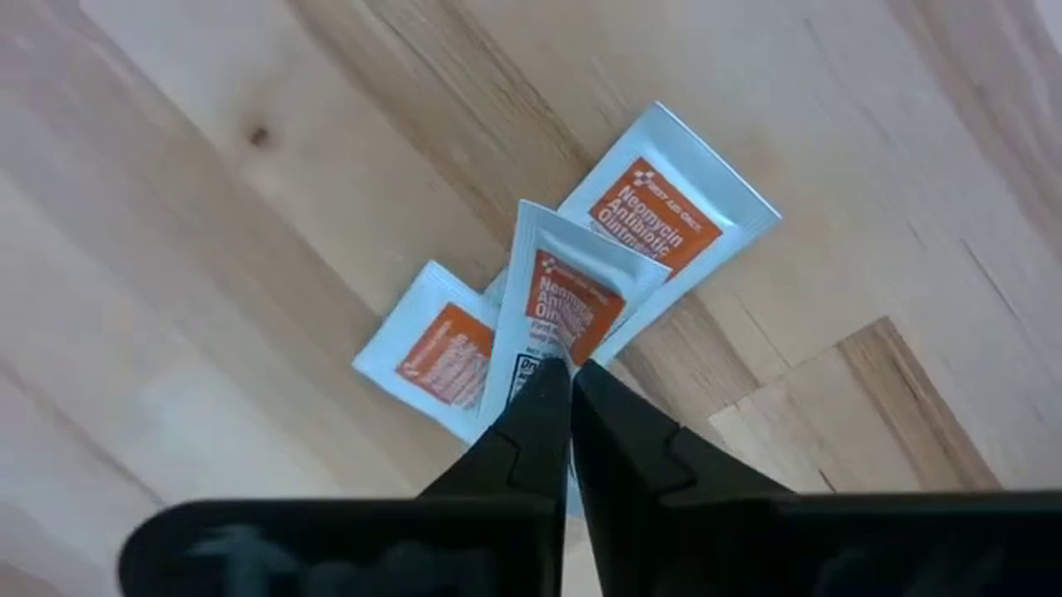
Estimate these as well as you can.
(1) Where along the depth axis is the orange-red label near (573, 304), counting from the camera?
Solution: about 11.2 centimetres
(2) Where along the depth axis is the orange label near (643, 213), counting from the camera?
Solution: about 10.7 centimetres
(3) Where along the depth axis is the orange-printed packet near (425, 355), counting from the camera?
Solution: about 12.2 centimetres
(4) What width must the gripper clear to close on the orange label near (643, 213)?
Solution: about 1.4 centimetres
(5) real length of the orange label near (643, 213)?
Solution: about 2.2 centimetres
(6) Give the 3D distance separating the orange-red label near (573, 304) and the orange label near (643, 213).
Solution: about 2.3 centimetres
